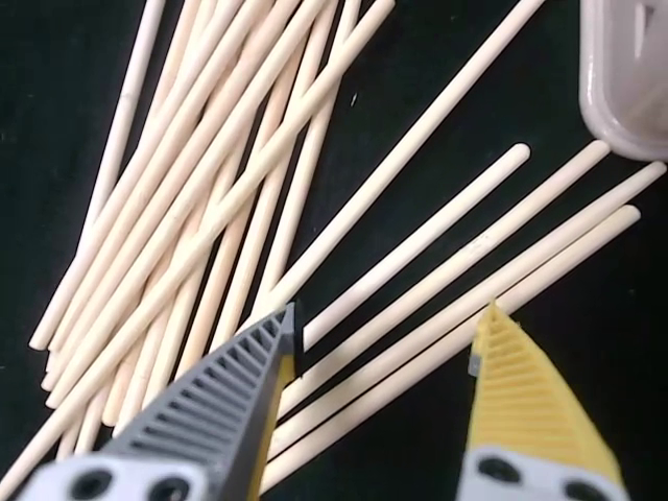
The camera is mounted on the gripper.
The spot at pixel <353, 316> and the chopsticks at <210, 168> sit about 6.5 cm from each other.
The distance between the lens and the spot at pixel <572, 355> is 13.2 cm.
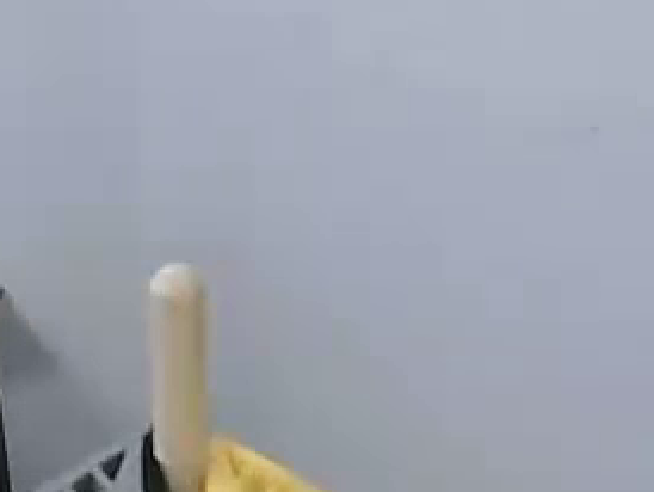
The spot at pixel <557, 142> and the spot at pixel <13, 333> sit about 101.4 cm from each other.
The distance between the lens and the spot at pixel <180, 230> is 142.0 cm.
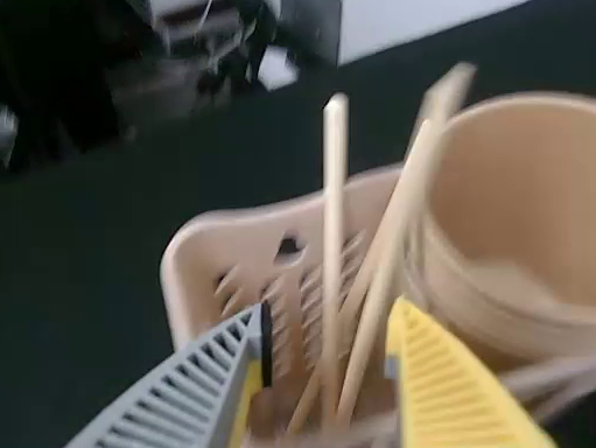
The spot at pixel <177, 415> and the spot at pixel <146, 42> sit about 191.1 cm from each other.
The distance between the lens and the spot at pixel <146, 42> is 181.4 cm.
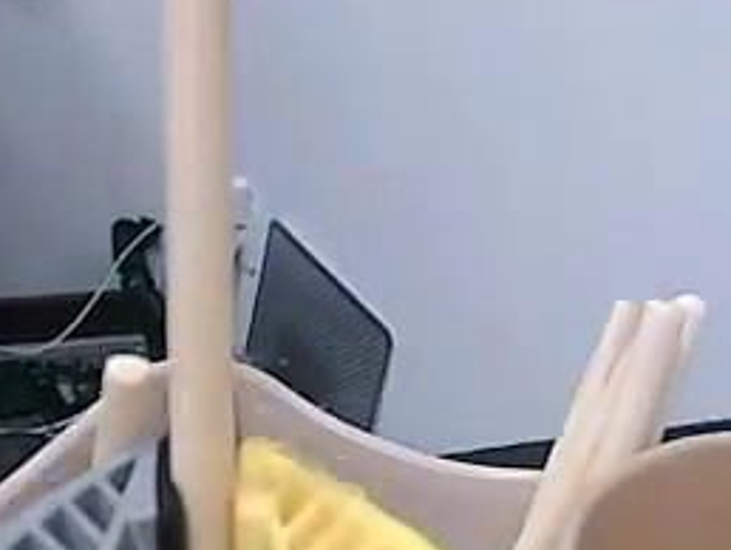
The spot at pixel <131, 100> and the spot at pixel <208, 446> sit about 152.7 cm from each other.
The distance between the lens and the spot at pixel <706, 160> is 87.2 cm.
